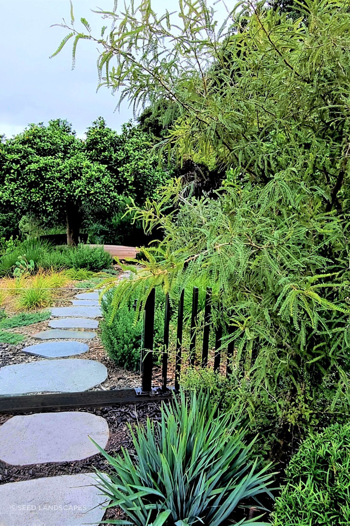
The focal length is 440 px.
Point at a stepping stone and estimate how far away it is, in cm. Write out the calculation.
Position in the image: (56, 349)
Opposite edges: (22, 350), (88, 347)
Size in pixels = sqrt((88 - 22)^2 + (350 - 347)^2) = 66 px
True size: about 61.1 cm
Depth = focal length * true size / size in pixels = 440 * 61.1 / 66 = 407.3 cm
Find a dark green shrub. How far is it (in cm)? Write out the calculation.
Position in the image: (129, 332)
Opposite edges: (116, 364), (160, 290)
Size in pixels = sqrt((160 - 116)^2 + (364 - 290)^2) = 86 px
True size: about 71.9 cm
Depth = focal length * true size / size in pixels = 440 * 71.9 / 86 = 367.9 cm
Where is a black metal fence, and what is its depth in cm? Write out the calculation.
Position in the image: (179, 342)
Opposite edges: (136, 391), (211, 290)
Size in pixels = sqrt((211 - 136)^2 + (391 - 290)^2) = 126 px
True size: about 85.1 cm
Depth = focal length * true size / size in pixels = 440 * 85.1 / 126 = 297.2 cm
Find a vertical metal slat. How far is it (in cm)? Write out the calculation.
Position in the image: (148, 343)
Opposite edges: (146, 391), (153, 288)
Size in pixels = sqrt((153 - 146)^2 + (391 - 288)^2) = 103 px
True size: about 70.9 cm
Depth = focal length * true size / size in pixels = 440 * 70.9 / 103 = 302.9 cm
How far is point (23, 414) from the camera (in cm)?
284.7
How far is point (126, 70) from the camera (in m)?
2.042
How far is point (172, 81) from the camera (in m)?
2.077
